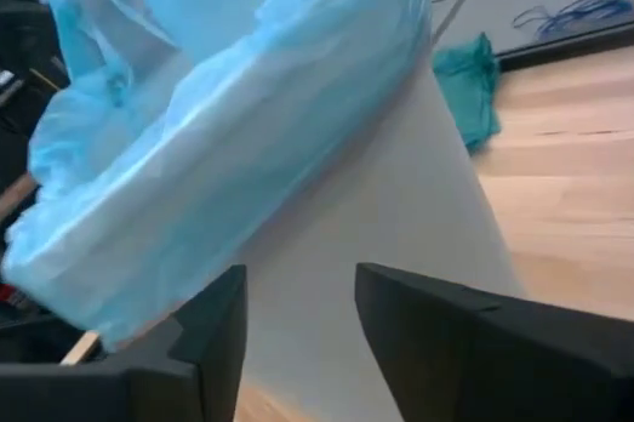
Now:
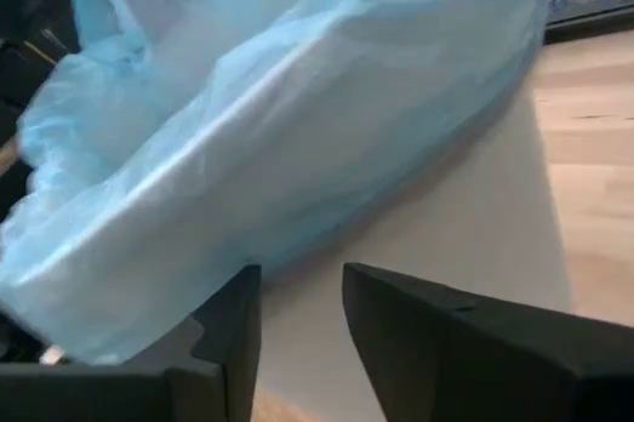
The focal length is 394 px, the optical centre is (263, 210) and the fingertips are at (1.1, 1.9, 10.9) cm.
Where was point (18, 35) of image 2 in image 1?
[22, 66]
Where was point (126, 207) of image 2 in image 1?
[114, 191]
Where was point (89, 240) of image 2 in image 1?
[85, 219]
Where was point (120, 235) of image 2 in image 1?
[109, 217]
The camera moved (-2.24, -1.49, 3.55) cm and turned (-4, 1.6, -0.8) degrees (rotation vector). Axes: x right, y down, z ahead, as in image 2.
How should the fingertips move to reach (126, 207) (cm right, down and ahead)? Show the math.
Match in image 1: (114, 191)
Lens distortion: small
Without the rotation = (114, 191) rotated by (4, -1.6, 0.8) degrees = (101, 161)
Disparity in y = 161 - 207 = -46 px
Pixels from centre = 161 - 210 = -49 px
Depth = (focal length * move down - pixels from centre * move ahead) / disparity = (394 * (-1.49) - (-49) * 3.55) / (-46) = (-587.06 - (-173.95)) / (-46) = -413.11 / (-46) = 9.0 cm
Right of the camera = (x - centre x) * depth / focal length = (126 - 263) * 9.0 / 394 = -3.1 cm
Down from the camera = (y - centre y) * depth / focal length = (207 - 210) * 9.0 / 394 = -0.1 cm
Offset = (right, down, depth) - fingertips = (-3.1, -0.1, 9.0) - (1.1, 1.9, 10.9) = (-4.2, -2.0, -1.9) cm
Between the fingers? no
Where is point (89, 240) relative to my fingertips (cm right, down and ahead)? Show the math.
Match in image 1: (85, 219)
Lens distortion: small
Without the rotation = (85, 219) rotated by (4, -1.6, 0.8) degrees = (71, 189)
Disparity in y = 189 - 240 = -51 px
Pixels from centre = 189 - 210 = -21 px
Depth = (focal length * move down - pixels from centre * move ahead) / disparity = (394 * (-1.49) - (-21) * 3.55) / (-51) = (-587.06 - (-74.55)) / (-51) = -512.51 / (-51) = 10.0 cm
Right of the camera = (x - centre x) * depth / focal length = (89 - 263) * 10.0 / 394 = -4.4 cm
Down from the camera = (y - centre y) * depth / focal length = (240 - 210) * 10.0 / 394 = 0.8 cm
Offset = (right, down, depth) - fingertips = (-4.4, 0.8, 10.0) - (1.1, 1.9, 10.9) = (-5.5, -1.1, -0.9) cm
Between the fingers? no
